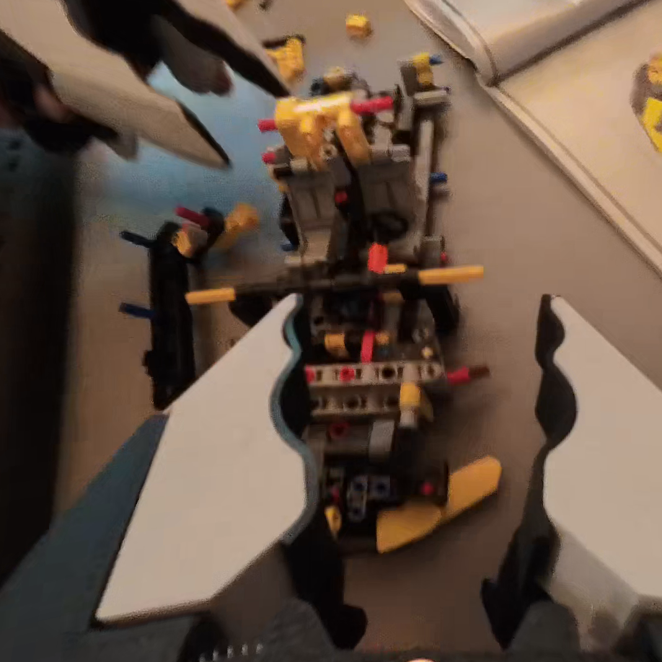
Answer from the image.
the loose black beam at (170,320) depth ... 10.1 in
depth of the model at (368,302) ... 7.6 in
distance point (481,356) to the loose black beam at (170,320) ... 5.9 in
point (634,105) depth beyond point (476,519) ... 1.9 in
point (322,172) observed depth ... 8.2 in
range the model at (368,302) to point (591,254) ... 3.9 in
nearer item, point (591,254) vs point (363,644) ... Point (363,644)
